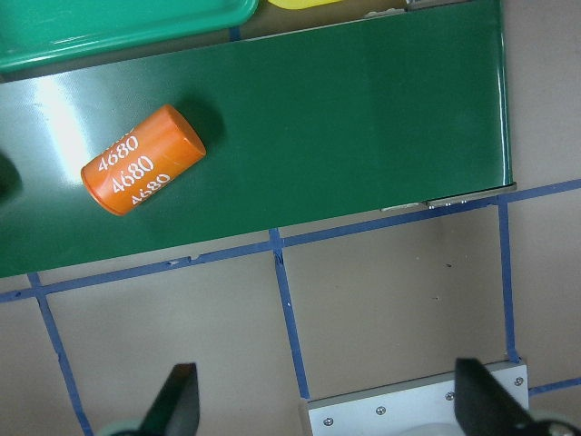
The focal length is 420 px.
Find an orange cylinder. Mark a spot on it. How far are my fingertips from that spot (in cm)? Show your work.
Where the fingertips would meet: at (323, 370), depth ≈ 16.0 cm
Orange cylinder: at (162, 147), depth ≈ 30.8 cm
Forward = object depth - fingertip depth = 30.8 - 16.0 = 14.8 cm
Right of the fingertips ≈ -10.7 cm
Down from the fingertips ≈ -10.9 cm
Distance = sqrt(forward^2 + right^2 + down^2) = sqrt(14.8^2 + (-10.7)^2 + (-10.9)^2) = 21.3 cm
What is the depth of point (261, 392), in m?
0.466
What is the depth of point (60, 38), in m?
0.369
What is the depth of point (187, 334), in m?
0.444
